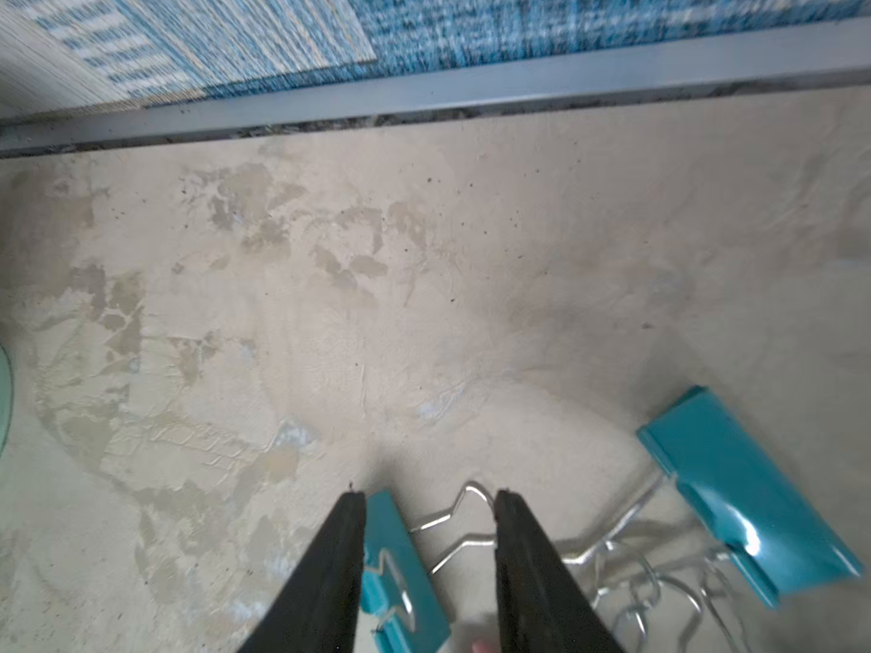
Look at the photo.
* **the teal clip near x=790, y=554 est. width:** 0.025 m.
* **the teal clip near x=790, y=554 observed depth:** 0.108 m.
